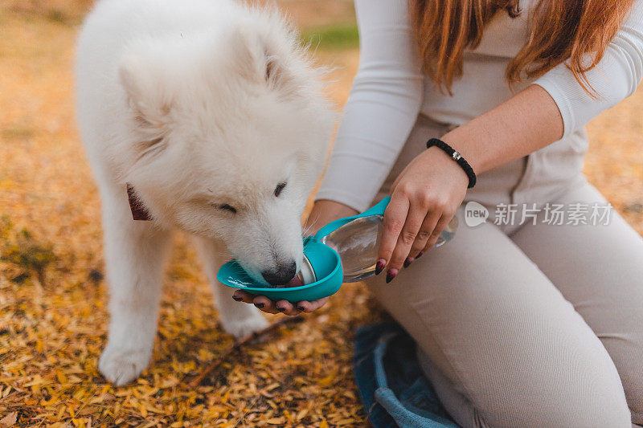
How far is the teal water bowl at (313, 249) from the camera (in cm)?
75.7
